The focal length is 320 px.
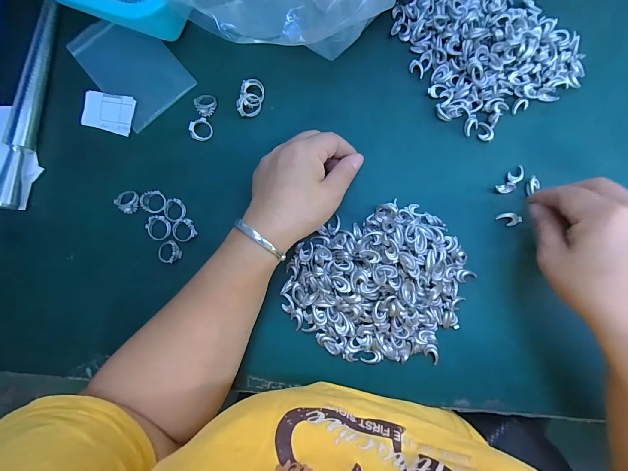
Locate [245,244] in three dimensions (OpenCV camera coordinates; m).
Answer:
(-0.052, 0.007, 0.241)

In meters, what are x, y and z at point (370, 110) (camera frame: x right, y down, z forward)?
(0.056, -0.123, 0.312)

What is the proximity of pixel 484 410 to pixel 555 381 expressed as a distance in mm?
73

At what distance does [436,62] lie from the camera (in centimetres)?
30.9

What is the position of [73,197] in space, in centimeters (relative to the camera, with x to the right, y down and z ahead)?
(-24.0, -3.8, 31.6)

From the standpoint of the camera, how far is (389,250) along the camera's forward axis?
0.276 m

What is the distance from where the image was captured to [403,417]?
0.220 meters

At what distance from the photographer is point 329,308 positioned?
0.948 feet

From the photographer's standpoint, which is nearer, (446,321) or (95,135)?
(446,321)

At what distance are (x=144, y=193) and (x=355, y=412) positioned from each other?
26.9 centimetres

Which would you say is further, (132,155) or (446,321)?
(132,155)

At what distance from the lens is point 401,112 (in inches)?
12.20

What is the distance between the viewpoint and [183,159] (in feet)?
1.027

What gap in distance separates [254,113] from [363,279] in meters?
0.193

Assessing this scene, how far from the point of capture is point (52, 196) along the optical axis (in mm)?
318

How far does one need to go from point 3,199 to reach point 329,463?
0.368 m

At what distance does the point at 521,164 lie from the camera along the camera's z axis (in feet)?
0.989

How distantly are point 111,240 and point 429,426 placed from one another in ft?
1.053

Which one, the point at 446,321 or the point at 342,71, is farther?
the point at 342,71

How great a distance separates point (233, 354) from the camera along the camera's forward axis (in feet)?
0.857

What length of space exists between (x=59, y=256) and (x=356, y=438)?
32.2 centimetres
